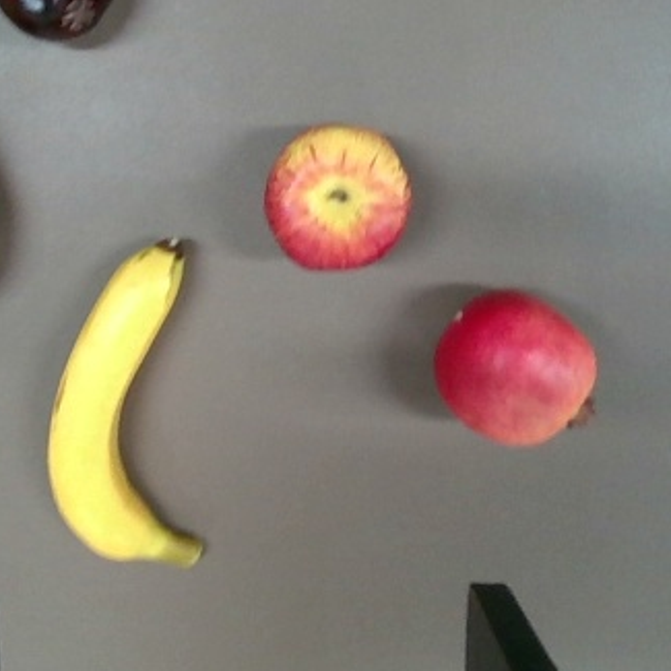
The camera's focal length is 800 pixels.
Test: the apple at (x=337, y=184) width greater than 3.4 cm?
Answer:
Yes.
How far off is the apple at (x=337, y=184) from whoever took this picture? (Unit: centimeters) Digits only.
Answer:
36.7
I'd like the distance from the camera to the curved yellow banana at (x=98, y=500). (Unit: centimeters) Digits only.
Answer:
43.8
